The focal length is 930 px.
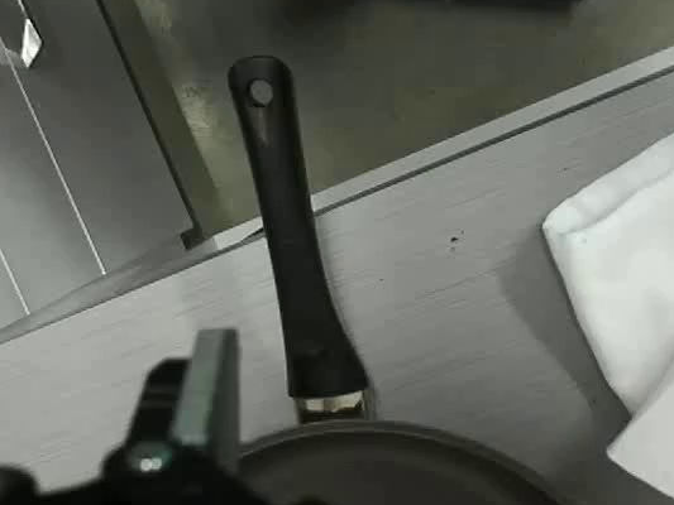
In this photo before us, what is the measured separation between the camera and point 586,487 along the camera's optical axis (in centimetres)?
54.2

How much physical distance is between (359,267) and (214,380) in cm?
40.1

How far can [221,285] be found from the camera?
0.55m

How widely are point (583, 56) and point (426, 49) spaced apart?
0.25m

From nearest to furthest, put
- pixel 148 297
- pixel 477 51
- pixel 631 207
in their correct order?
pixel 631 207
pixel 148 297
pixel 477 51

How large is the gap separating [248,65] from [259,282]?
0.551ft

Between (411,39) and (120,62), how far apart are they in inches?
18.54

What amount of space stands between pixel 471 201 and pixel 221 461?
407mm

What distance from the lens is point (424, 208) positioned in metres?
0.53

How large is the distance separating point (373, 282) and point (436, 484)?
124mm

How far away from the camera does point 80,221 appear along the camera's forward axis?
109.9cm

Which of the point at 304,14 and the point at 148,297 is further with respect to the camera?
the point at 304,14

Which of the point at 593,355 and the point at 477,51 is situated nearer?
the point at 593,355

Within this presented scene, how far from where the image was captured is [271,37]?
60.74 inches

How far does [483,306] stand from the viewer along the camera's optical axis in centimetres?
53.2

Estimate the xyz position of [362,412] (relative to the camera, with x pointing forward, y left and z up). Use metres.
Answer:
(0.504, -0.014, -0.087)

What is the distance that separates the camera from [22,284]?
0.90m

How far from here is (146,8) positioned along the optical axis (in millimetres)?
1565

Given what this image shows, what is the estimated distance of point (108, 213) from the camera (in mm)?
1195

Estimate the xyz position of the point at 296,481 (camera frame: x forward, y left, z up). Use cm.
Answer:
(54.8, 2.4, -13.6)

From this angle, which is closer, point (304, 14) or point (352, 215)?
point (352, 215)

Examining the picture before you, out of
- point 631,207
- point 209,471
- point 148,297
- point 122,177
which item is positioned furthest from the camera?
point 122,177

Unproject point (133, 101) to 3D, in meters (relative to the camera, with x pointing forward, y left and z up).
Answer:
(1.459, 0.322, 0.238)
